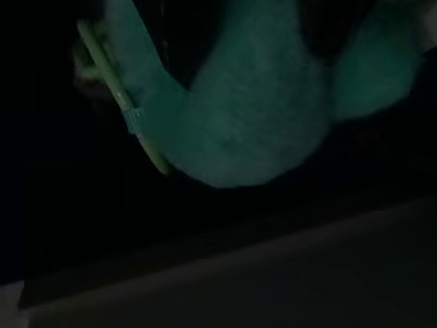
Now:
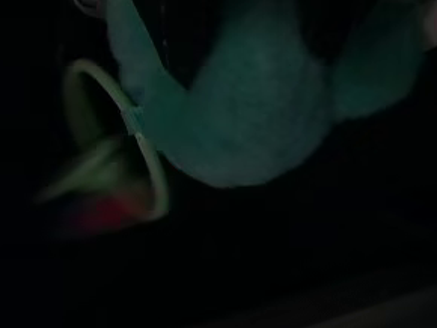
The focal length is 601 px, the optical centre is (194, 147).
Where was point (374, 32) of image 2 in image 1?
on the gripper
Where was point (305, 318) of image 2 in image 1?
[282, 227]
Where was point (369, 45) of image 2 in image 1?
on the gripper
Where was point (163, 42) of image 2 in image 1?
on the gripper
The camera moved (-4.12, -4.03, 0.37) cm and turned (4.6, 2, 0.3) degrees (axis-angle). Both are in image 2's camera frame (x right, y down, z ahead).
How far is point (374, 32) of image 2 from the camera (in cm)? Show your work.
Same point in image 1: it moves with the camera, so can't triangulate
Depth by eye ≈ 9.5 cm
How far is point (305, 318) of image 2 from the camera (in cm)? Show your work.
Same point in image 1: (282, 227)
Lens distortion: small
Without the rotation = (282, 227) rotated by (-4.6, -2, -0.3) degrees = (262, 276)
Disparity in x = 262 - 305 = -43 px
Pixels from centre = 262 - 194 = 68 px
Depth = (focal length × move right - pixels from centre × move ahead) / disparity = (601 × (-4.12) - 68 × 0.37) / (-43) = (-2476.12 - 25.16) / (-43) = -2501.28 / (-43) = 58.2 cm
